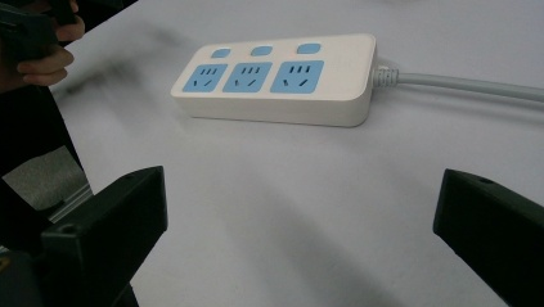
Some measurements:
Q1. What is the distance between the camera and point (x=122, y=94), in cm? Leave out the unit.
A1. 32.9

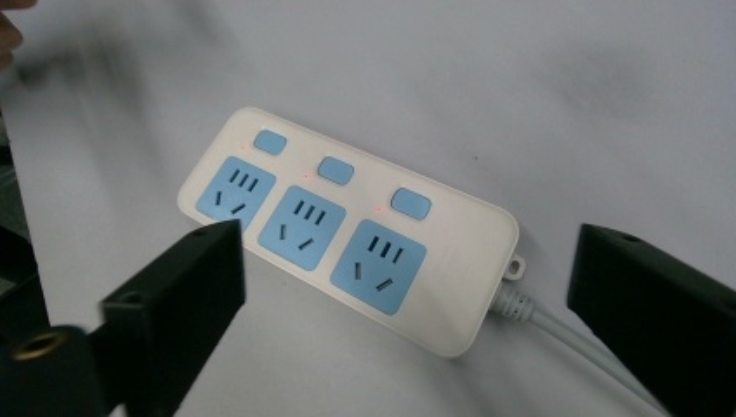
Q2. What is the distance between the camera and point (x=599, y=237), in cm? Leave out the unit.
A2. 8.5

